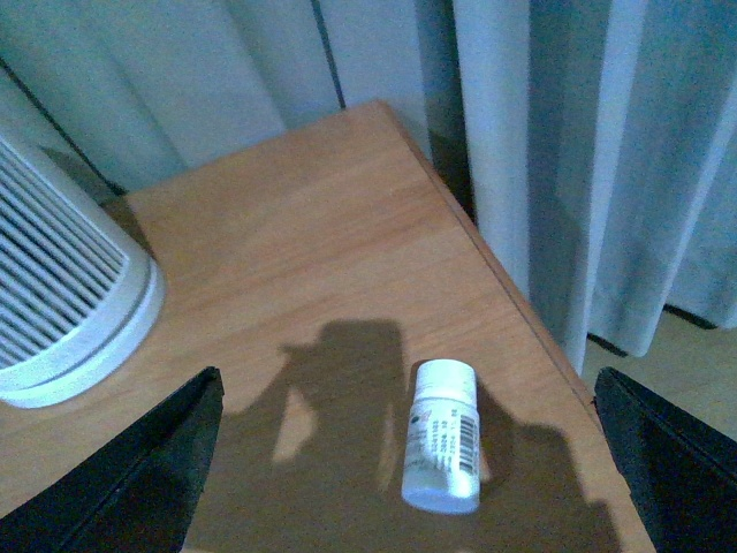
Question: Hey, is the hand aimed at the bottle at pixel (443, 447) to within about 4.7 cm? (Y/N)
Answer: N

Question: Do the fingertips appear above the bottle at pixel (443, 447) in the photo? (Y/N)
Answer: Y

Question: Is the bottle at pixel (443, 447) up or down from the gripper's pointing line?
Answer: down

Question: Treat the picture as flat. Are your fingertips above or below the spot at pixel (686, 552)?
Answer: above

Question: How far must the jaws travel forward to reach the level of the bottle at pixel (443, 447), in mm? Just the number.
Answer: 45

